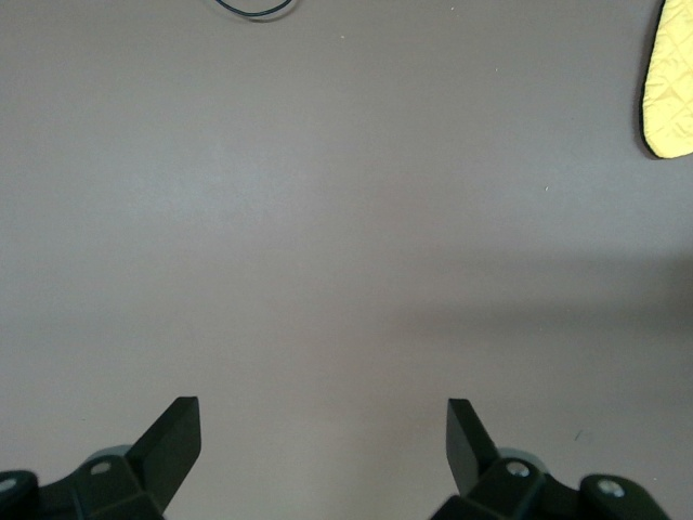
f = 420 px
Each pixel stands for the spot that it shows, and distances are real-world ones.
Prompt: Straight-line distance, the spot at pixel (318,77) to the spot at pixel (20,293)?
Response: Somewhere around 0.552 m.

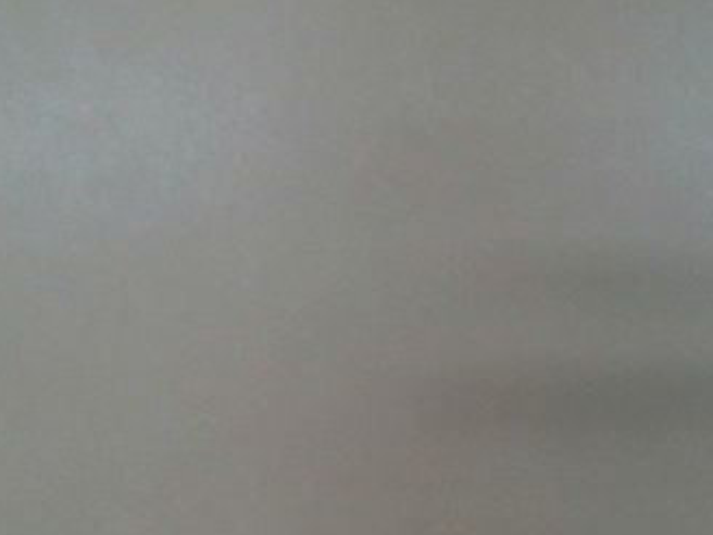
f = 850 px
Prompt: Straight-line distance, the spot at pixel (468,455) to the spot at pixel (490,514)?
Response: Somewhere around 0.049 m.

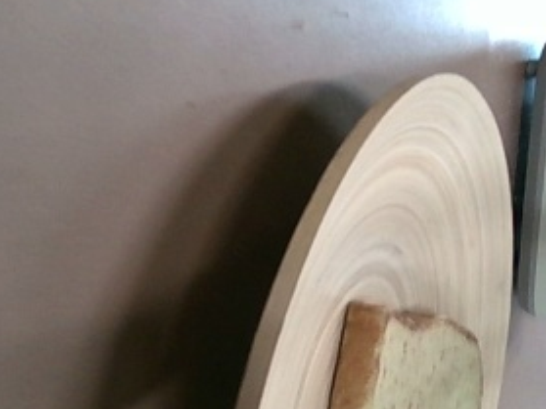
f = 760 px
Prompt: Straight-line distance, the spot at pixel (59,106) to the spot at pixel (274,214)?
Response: Somewhere around 0.112 m.

